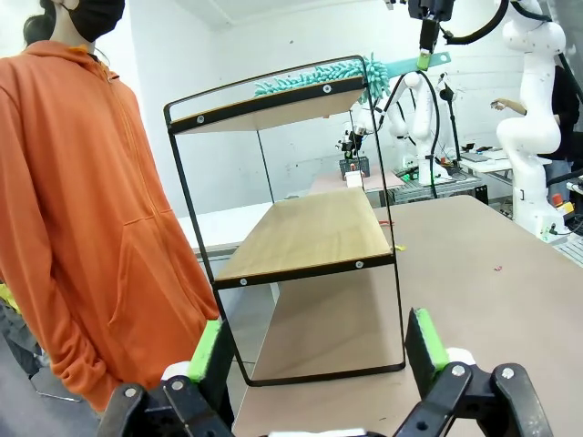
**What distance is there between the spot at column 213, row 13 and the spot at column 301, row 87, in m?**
~3.38 m

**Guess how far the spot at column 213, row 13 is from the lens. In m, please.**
~2.85 m

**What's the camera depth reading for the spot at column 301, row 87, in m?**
~0.29 m

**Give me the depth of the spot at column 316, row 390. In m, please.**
~0.37 m

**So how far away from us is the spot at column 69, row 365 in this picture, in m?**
~0.40 m

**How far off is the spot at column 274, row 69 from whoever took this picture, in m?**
~3.39 m

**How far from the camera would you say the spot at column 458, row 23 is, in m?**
~3.01 m

